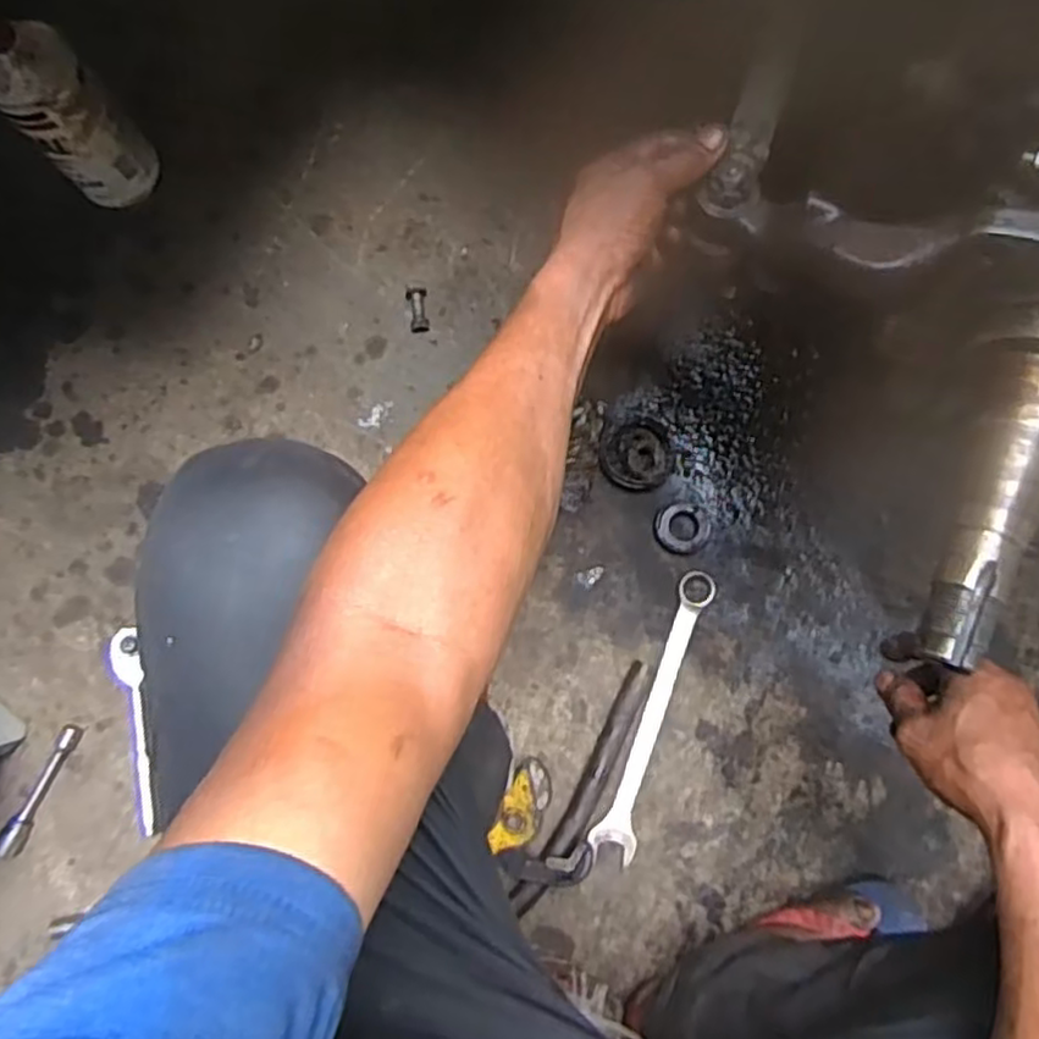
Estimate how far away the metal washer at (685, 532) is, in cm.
79.1
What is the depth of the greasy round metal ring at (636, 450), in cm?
79.5
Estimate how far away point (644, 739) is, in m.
0.760
